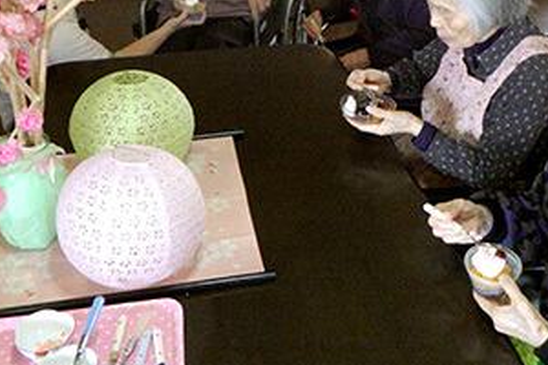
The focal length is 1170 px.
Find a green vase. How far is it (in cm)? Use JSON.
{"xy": [30, 196], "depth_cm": 195.4}
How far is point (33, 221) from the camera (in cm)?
198.3
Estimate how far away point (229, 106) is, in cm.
252.1
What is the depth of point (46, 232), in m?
2.008
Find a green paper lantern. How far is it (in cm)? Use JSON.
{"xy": [132, 115], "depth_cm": 212.1}
